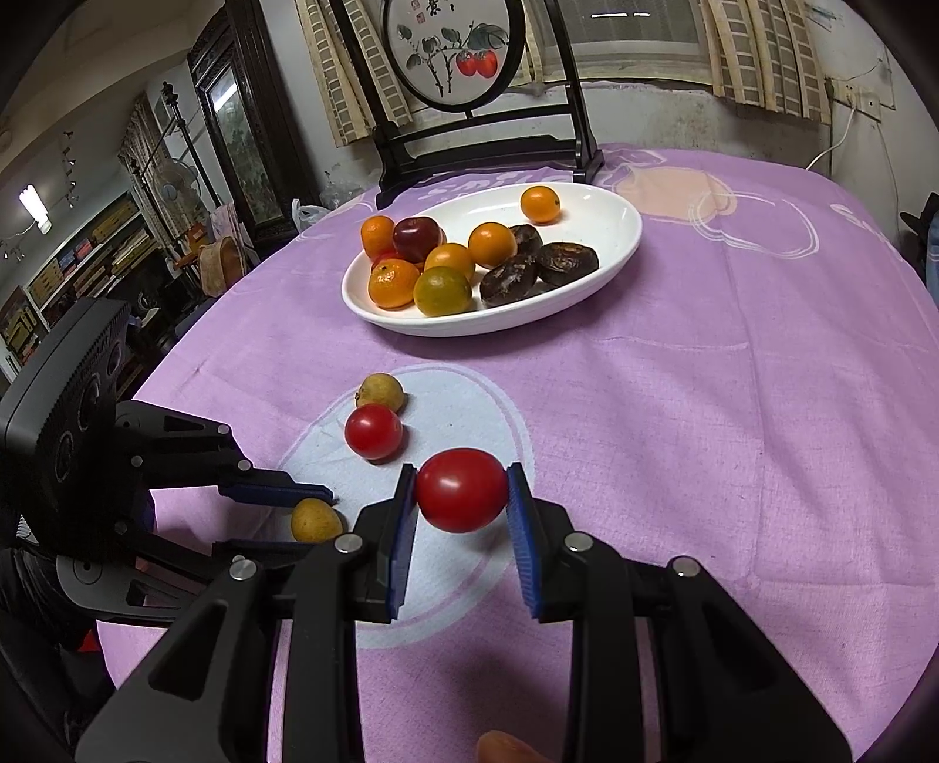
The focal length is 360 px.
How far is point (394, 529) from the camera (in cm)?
8.5
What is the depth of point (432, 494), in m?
0.108
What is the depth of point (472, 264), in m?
0.258
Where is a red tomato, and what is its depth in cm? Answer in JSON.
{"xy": [461, 488], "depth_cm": 10.6}
